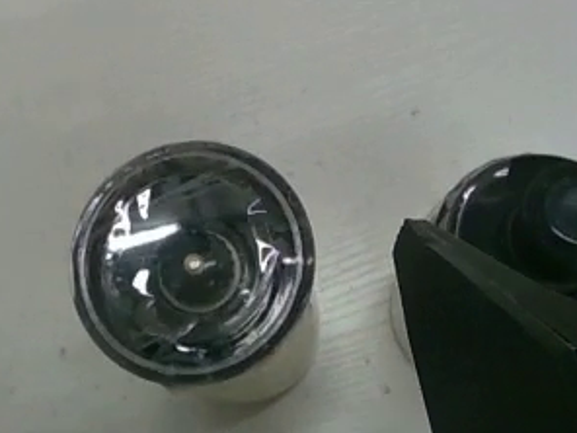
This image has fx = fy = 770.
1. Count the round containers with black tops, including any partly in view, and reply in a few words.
Two containers.
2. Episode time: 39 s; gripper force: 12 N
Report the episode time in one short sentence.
The episode time is 39 s.
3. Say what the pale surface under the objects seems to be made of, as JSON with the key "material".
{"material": "wood"}
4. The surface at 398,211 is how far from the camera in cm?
Roughly 33.0 cm
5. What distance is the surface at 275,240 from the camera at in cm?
Roughly 19.2 cm
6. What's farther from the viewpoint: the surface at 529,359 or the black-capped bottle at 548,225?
The black-capped bottle at 548,225
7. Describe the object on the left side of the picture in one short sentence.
It is a round container with a shiny black top and a pale body.
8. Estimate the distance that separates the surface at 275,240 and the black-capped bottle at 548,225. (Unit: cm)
Roughly 6.3 cm
